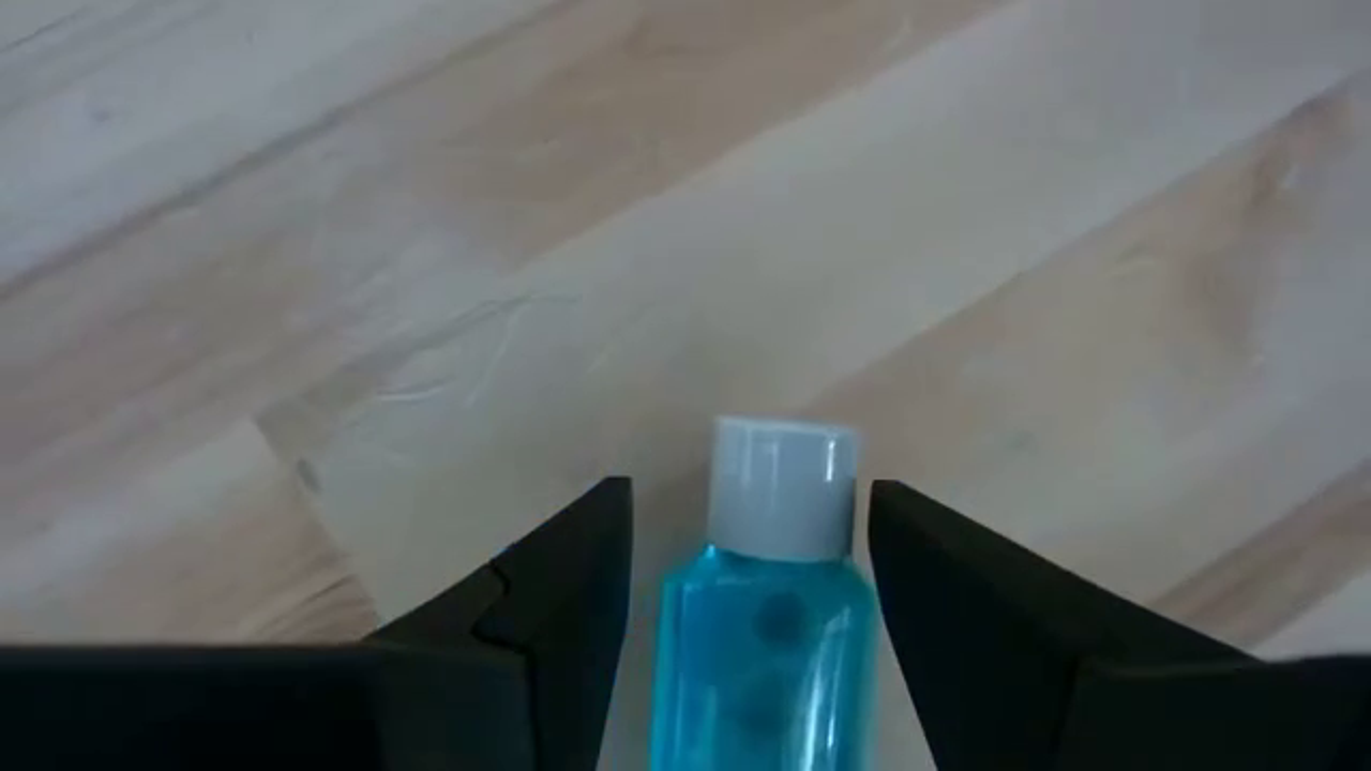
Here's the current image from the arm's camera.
Q: Before the grasp: does the grey-white cap at (x=782, y=480) fit within a 2in grip aperture? Answer yes or no.
A: yes
Q: Work out how far the grey-white cap at (x=782, y=480) is from the camera's viewpoint. Give it in inches. Round it.
A: approx. 4in
